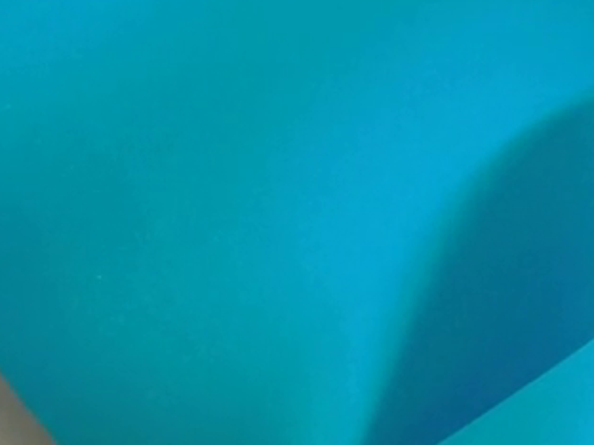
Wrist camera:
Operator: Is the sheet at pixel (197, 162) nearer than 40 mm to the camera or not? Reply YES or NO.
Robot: NO.
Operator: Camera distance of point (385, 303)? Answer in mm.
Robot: 94
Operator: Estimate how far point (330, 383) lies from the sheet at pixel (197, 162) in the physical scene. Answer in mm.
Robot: 31
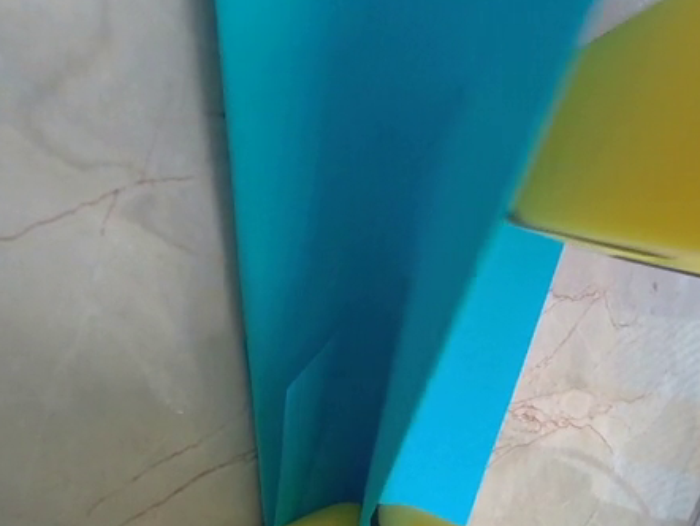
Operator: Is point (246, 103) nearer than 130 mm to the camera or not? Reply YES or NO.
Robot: YES.
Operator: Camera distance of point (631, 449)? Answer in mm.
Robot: 209
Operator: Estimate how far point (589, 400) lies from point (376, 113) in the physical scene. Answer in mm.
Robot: 126
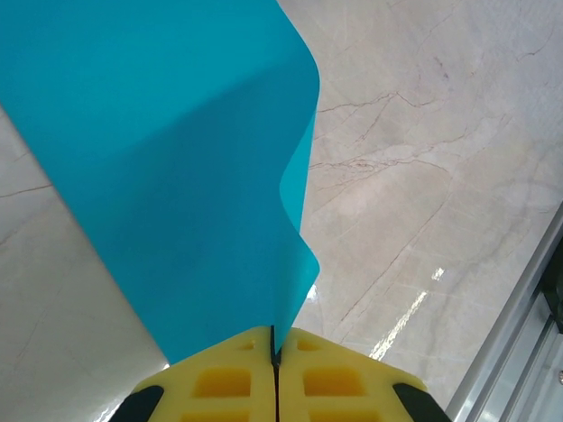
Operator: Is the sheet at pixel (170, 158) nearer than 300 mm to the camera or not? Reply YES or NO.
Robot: YES.
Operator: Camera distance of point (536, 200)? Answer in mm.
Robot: 272
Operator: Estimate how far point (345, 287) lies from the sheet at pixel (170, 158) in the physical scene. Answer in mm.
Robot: 96
